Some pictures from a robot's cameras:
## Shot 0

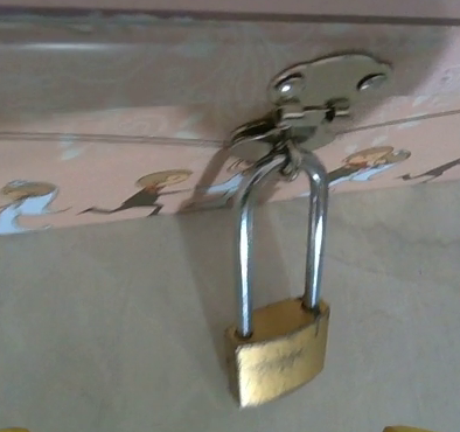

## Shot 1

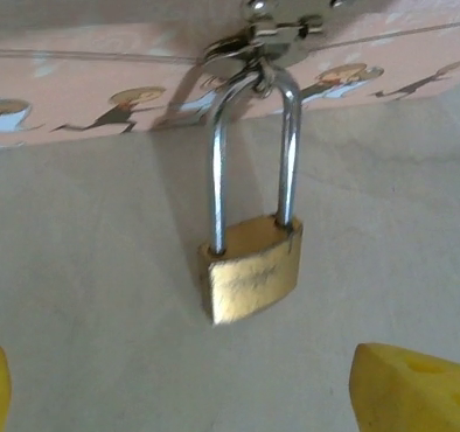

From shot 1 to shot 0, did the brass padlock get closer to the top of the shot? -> no
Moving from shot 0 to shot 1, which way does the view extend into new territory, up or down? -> down
